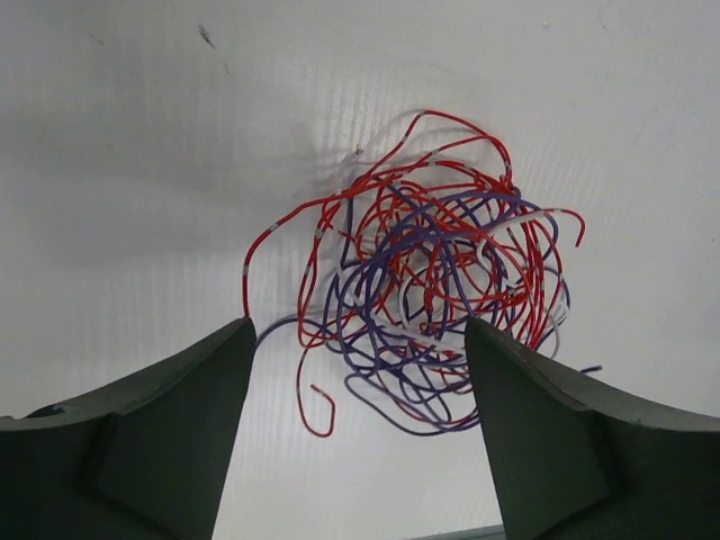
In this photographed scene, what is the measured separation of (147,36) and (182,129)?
31 millimetres

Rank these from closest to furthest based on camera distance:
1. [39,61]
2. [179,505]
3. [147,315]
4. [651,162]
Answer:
1. [179,505]
2. [39,61]
3. [147,315]
4. [651,162]

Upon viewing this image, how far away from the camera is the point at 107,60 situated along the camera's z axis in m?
0.146

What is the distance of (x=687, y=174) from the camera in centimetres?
22.8

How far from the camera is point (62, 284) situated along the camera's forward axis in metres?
0.172

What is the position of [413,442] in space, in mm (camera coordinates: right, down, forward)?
(38, 92, 257)

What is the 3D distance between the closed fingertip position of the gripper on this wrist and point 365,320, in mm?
53

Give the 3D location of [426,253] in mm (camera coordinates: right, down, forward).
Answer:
(35, -14, 201)

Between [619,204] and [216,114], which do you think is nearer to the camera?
[216,114]

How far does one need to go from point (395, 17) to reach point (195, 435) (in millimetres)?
157

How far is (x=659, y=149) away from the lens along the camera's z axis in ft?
0.710

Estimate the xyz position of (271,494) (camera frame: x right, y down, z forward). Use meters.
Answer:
(-0.043, 0.117, 0.247)

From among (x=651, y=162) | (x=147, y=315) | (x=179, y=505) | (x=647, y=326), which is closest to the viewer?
(x=179, y=505)

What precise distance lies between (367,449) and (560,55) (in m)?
0.218

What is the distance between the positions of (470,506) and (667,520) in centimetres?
27.4

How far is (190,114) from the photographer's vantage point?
0.159 metres

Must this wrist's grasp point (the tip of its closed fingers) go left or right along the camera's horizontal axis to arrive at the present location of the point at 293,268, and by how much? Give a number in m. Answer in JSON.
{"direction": "left", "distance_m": 0.023}

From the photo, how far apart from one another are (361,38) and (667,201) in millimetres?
188

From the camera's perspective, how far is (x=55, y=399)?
19.2cm

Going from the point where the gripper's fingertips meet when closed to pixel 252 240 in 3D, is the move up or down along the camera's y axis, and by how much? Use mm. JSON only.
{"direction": "up", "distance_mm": 35}

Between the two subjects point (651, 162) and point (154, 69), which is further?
point (651, 162)

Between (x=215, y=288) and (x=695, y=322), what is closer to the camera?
(x=215, y=288)

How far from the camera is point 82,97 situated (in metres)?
0.149

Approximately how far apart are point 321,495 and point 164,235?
17.3 cm

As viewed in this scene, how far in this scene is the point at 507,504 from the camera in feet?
0.348

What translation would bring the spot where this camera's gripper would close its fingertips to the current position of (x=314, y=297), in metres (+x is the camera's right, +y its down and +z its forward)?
(-0.014, -0.011, 0.052)

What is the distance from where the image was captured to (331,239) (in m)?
0.192
